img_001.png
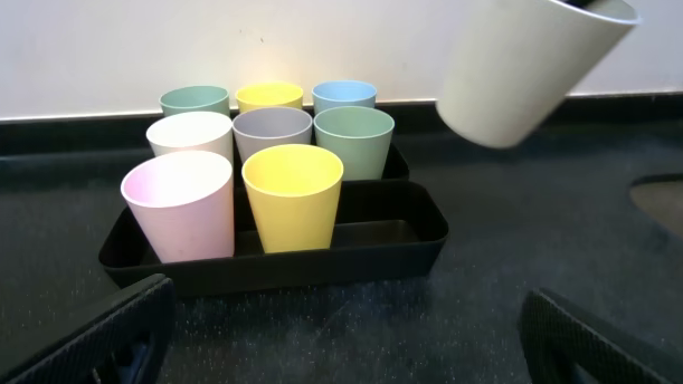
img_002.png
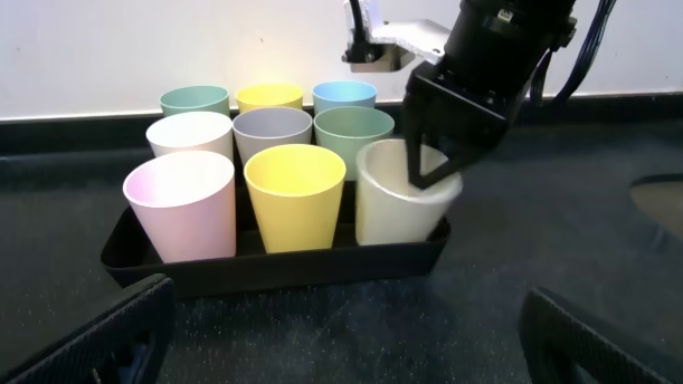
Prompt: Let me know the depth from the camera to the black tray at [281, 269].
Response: 26.8 cm

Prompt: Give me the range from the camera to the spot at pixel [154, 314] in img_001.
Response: 8.6 cm

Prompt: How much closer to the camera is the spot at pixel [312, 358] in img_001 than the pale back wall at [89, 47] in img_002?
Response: 16.8 cm

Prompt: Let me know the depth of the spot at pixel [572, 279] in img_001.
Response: 30.3 cm

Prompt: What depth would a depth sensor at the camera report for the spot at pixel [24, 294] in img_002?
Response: 27.1 cm

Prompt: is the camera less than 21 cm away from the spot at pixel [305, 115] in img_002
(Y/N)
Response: N

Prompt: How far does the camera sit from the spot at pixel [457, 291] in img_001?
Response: 28.8 cm

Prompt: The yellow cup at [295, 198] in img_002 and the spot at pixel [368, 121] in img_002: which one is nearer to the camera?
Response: the yellow cup at [295, 198] in img_002

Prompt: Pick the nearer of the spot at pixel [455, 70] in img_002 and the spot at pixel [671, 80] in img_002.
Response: the spot at pixel [455, 70] in img_002

